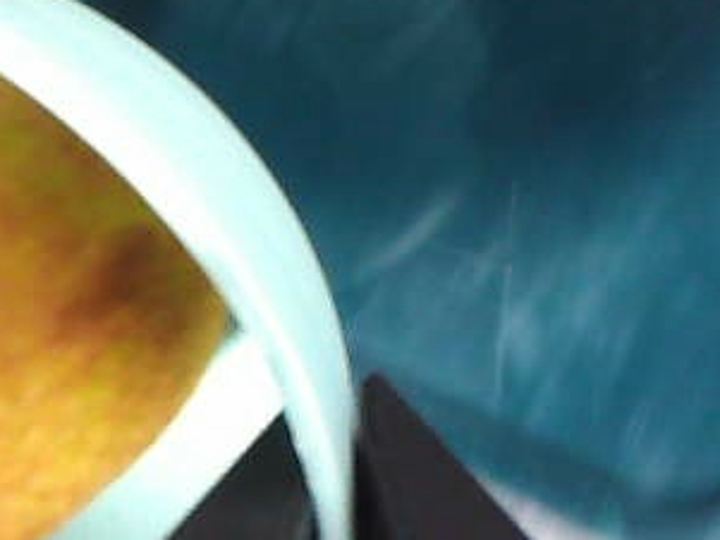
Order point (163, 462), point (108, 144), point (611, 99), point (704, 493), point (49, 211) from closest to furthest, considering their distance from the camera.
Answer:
point (108, 144) → point (49, 211) → point (163, 462) → point (611, 99) → point (704, 493)

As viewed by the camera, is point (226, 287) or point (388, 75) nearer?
point (226, 287)

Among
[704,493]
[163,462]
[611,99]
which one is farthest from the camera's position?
[704,493]

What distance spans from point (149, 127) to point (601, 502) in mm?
159

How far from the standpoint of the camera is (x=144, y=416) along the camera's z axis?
12.5cm

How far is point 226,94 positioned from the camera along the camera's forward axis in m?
0.205

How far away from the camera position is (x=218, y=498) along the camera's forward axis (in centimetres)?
9.5

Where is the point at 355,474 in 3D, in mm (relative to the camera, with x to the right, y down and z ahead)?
(0, 20, 107)

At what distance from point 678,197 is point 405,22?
6.0 centimetres

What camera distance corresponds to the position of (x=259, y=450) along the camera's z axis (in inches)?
4.09

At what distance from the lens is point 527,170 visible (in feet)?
0.664

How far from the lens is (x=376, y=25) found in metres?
0.197

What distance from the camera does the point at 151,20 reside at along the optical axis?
0.662 feet

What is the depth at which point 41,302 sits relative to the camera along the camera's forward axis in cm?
11.4

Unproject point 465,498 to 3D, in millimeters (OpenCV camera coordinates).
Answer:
(9, 19, 95)

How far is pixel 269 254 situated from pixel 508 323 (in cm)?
12.1

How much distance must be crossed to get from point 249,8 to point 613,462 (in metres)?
0.114

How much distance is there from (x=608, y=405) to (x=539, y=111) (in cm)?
6.0

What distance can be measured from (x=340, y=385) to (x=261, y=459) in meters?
0.010

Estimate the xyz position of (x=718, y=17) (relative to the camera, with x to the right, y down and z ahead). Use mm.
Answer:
(64, -45, 189)

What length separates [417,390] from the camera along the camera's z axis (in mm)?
220

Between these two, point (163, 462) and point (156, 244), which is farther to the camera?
point (163, 462)
